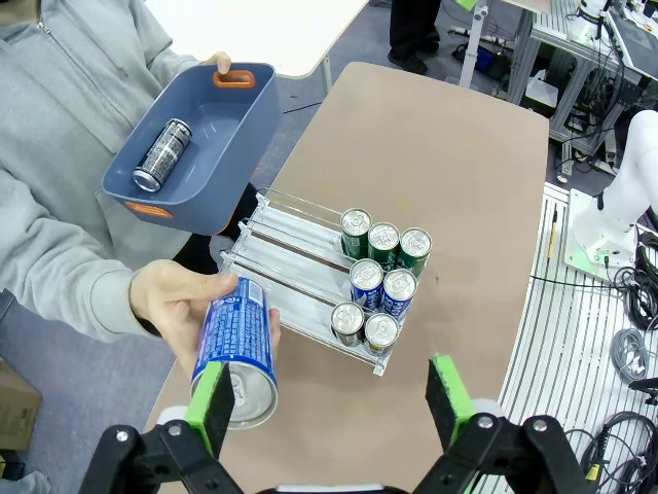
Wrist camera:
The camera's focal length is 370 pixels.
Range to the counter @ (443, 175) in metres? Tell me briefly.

The camera is 0.80 m from the counter @ (443, 175).

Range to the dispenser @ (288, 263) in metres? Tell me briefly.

The camera is 0.73 m from the dispenser @ (288, 263).

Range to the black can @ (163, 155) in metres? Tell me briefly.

The camera is 0.53 m from the black can @ (163, 155).

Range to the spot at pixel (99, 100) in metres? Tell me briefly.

The camera is 0.47 m from the spot at pixel (99, 100).

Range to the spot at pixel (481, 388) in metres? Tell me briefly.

The camera is 0.61 m from the spot at pixel (481, 388).

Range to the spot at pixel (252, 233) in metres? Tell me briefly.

The camera is 0.77 m from the spot at pixel (252, 233).

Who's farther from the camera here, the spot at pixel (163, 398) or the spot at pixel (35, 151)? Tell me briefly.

The farther one is the spot at pixel (163, 398).

